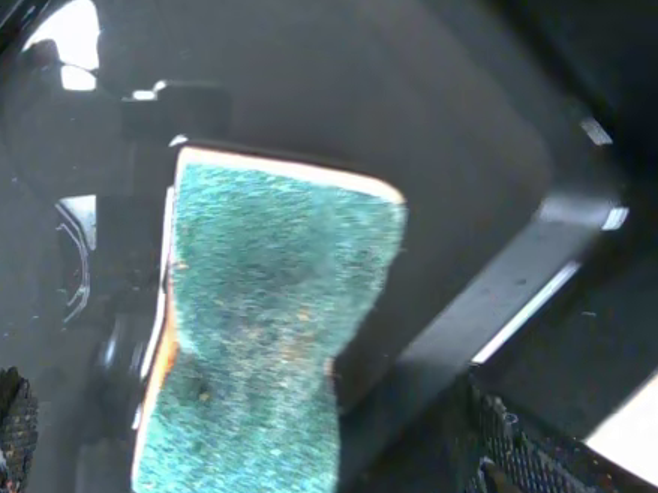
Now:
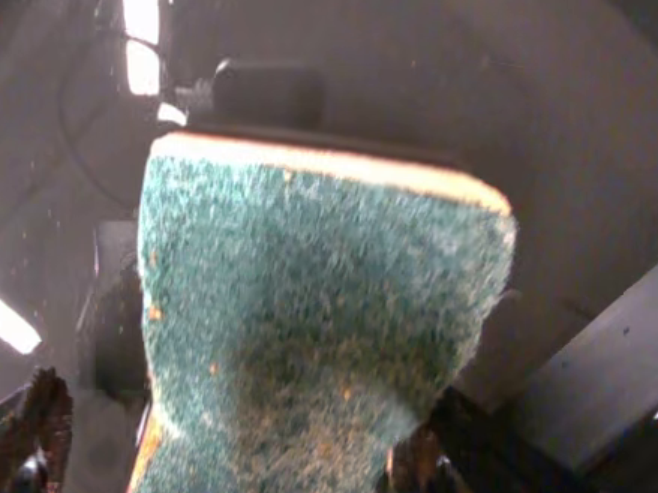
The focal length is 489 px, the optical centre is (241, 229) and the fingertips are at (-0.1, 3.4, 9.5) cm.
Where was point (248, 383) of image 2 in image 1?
[242, 309]
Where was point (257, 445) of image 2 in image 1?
[247, 352]
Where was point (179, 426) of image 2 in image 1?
[193, 344]
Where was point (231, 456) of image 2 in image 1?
[230, 361]
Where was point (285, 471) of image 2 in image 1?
[264, 369]
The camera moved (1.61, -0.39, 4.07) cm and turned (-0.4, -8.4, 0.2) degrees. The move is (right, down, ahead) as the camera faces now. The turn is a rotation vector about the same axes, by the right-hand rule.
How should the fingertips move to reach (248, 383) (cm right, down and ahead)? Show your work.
Same point in image 1: (242, 309)
Lens distortion: small
Corrected for the turn = (242, 309) rotated by (0.4, 8.4, -0.2) degrees = (314, 306)
Disparity in y = 306 - 383 = -77 px
Pixels from centre = 306 - 229 = 77 px
Depth = (focal length × move down - pixels from centre × move ahead) / disparity = (489 × (-0.39) - 77 × 4.07) / (-77) = (-190.71 - 313.39) / (-77) = -504.1 / (-77) = 6.5 cm
Right of the camera = (x - centre x) × depth / focal length = (248 - 241) × 6.5 / 489 = 0.1 cm
Down from the camera = (y - centre y) × depth / focal length = (383 - 229) × 6.5 / 489 = 2.0 cm
From the fingertips = (right, down, depth) - fingertips = (0.1, 2.0, 6.5) - (-0.1, 3.4, 9.5) = (0.2, -1.4, -3.0) cm
Between the fingers? no
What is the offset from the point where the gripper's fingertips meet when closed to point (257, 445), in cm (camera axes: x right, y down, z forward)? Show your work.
Same point in image 1: (247, 352)
Lens distortion: small
Corrected for the turn = (247, 352) rotated by (0.4, 8.4, -0.2) degrees = (320, 350)
Disparity in y = 350 - 445 = -95 px
Pixels from centre = 350 - 229 = 121 px
Depth = (focal length × move down - pixels from centre × move ahead) / disparity = (489 × (-0.39) - 121 × 4.07) / (-95) = (-190.71 - 492.47) / (-95) = -683.18 / (-95) = 7.2 cm
Right of the camera = (x - centre x) × depth / focal length = (257 - 241) × 7.2 / 489 = 0.2 cm
Down from the camera = (y - centre y) × depth / focal length = (445 - 229) × 7.2 / 489 = 3.2 cm
From the fingertips = (right, down, depth) - fingertips = (0.2, 3.2, 7.2) - (-0.1, 3.4, 9.5) = (0.3, -0.2, -2.3) cm
Between the fingers? maybe
